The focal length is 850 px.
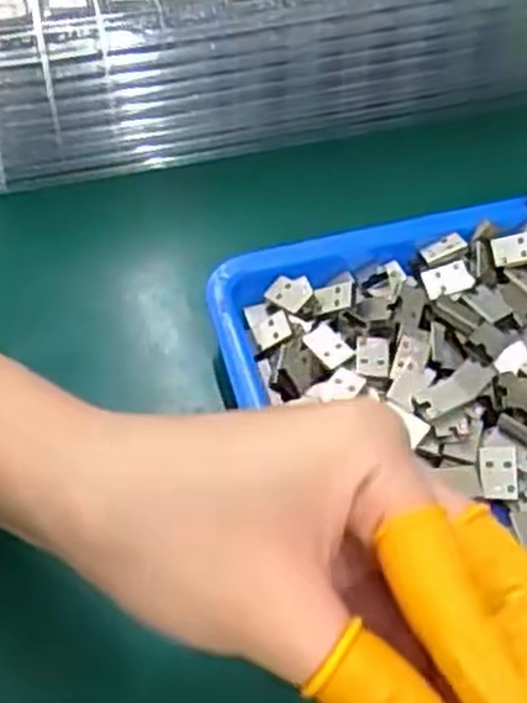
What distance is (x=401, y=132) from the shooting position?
44.4cm

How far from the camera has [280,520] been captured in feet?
0.62

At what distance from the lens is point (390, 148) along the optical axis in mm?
446

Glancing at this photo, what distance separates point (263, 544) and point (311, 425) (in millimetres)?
28

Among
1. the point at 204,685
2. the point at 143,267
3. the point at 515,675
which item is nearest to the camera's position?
the point at 515,675

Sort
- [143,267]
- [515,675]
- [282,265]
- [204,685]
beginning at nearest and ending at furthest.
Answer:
[515,675], [204,685], [282,265], [143,267]

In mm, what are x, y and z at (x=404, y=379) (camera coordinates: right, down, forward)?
(51, 10, 315)

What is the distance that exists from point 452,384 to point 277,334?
0.07 metres

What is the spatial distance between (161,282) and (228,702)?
26.1 cm

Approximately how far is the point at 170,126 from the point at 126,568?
0.27m

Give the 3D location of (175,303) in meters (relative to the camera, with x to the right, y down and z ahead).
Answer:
(-0.053, -0.029, 0.511)

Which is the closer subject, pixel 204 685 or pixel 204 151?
pixel 204 685

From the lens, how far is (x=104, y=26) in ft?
1.20

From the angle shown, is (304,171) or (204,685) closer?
(204,685)

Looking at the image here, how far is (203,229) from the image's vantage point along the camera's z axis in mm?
464

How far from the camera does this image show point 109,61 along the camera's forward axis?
0.38 meters

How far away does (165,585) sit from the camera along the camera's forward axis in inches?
7.42

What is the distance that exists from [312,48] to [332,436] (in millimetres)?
259

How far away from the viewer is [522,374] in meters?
0.32

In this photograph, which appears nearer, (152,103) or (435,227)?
(435,227)

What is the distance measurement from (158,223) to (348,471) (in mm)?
296

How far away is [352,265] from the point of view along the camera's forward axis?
0.35 meters

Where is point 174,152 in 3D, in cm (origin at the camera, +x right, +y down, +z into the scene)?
(-4.5, -10.0, 42.1)
